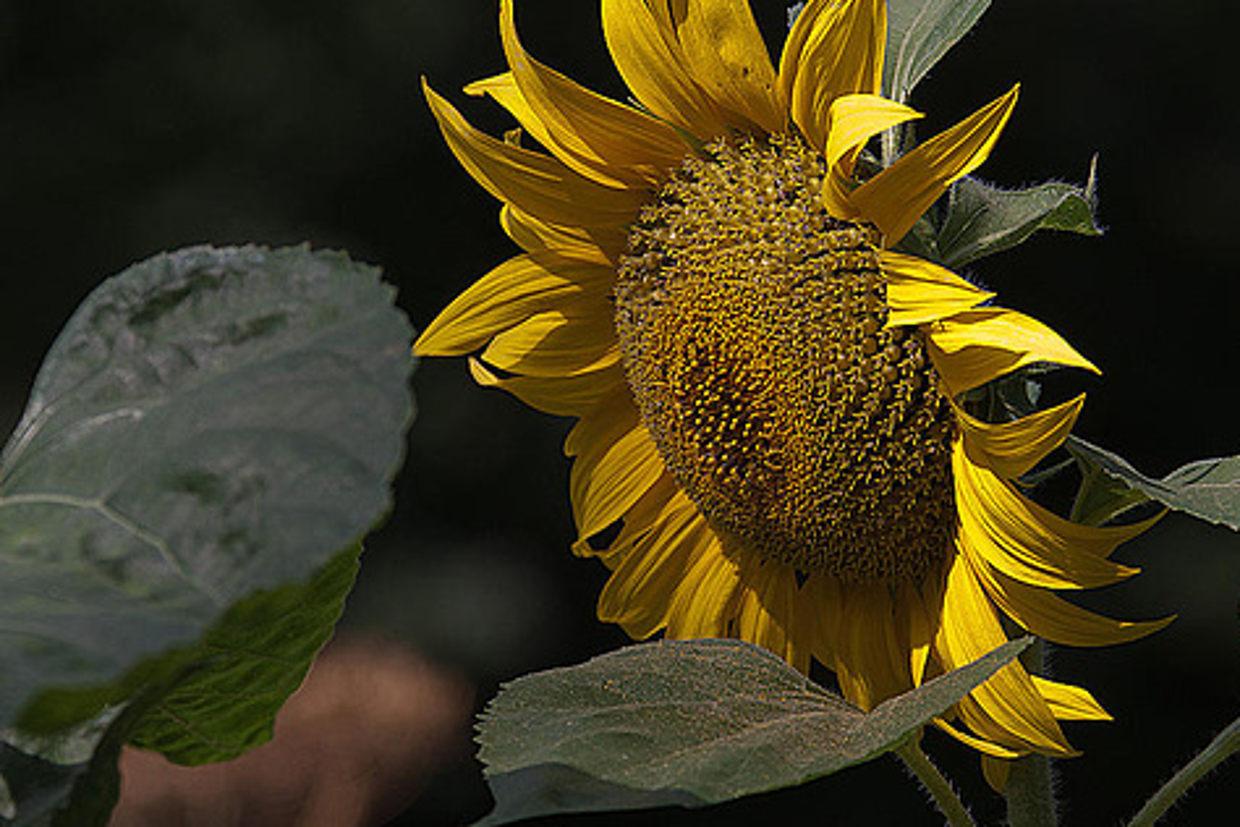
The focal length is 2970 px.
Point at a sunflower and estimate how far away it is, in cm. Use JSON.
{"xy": [778, 349], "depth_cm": 83.4}
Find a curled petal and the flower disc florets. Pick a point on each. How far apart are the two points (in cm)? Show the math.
Curled petal: pixel (650, 51), depth ≈ 83.1 cm
Flower disc florets: pixel (783, 372), depth ≈ 83.3 cm
Offset in the image plane ≈ 9.7 cm
Depth offset = 83.3 - 83.1 = 0.2 cm
Straight-line distance = √(offset in the image plane² + depth offset²) = √(9.7² + 0.2²) = 9.7 cm
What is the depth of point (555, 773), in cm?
66.3
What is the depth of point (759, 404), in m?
0.83
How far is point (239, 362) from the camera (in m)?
0.59
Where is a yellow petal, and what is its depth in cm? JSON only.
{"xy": [720, 24], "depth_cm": 82.2}
